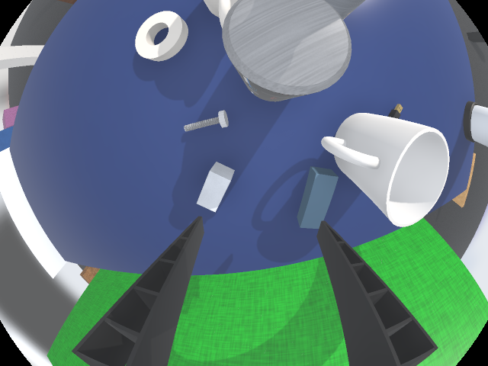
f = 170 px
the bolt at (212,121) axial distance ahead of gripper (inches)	4
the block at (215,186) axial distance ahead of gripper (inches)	3
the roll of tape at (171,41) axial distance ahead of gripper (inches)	3
